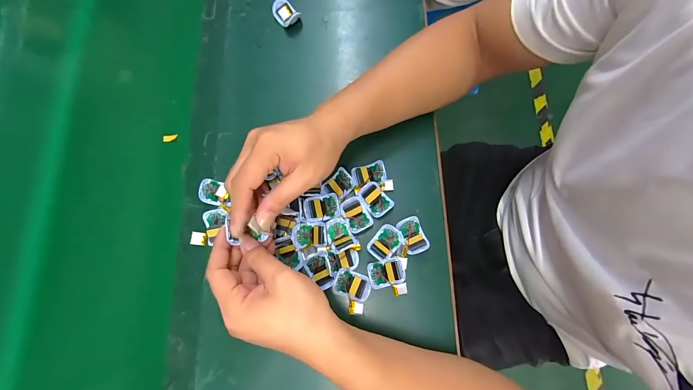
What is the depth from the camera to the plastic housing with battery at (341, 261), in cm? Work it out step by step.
Edges: (328, 262), (359, 256)
True size across the view ~ 3.6 cm
Size in pixels = sqrt((359 - 328)**2 + (262 - 256)**2) = 32 px
Focal length ~ 300 px
Depth = focal length * true size / size in pixels = 300 * 3.6 / 32 = 33.8 cm
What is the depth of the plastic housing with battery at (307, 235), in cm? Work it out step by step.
Edges: (291, 236), (325, 236)
True size across the view ~ 4.1 cm
Size in pixels = 325 - 291 = 34 px
Depth = focal length * true size / size in pixels = 300 * 4.1 / 34 = 36.2 cm
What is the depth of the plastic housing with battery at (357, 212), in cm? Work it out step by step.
Edges: (348, 198), (364, 230)
True size across the view ~ 4.4 cm
Size in pixels = sqrt((364 - 348)**2 + (230 - 198)**2) = 36 px
Depth = focal length * true size / size in pixels = 300 * 4.4 / 36 = 36.7 cm
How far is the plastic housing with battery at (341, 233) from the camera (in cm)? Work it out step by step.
Edges: (336, 217), (357, 250)
True size across the view ~ 4.7 cm
Size in pixels = sqrt((357 - 336)**2 + (250 - 217)**2) = 39 px
Depth = focal length * true size / size in pixels = 300 * 4.7 / 39 = 36.2 cm
